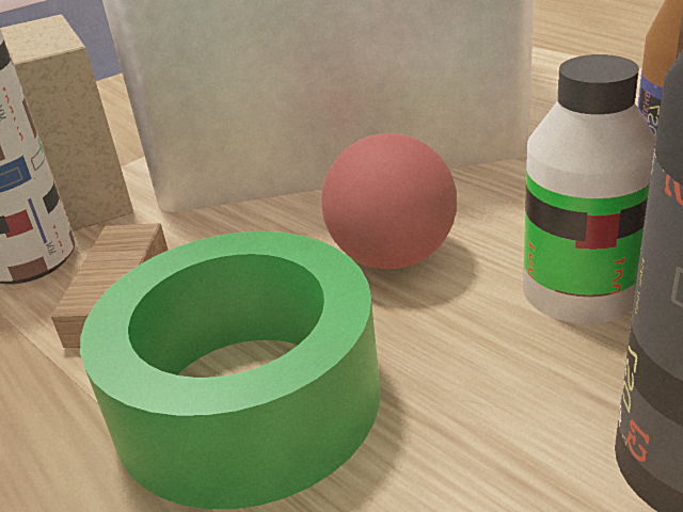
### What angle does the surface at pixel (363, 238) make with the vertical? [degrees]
1

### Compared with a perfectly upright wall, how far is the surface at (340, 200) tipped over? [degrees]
27

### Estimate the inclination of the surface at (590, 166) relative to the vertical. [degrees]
32

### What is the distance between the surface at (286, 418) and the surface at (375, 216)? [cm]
12

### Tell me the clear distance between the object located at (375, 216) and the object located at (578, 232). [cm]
3

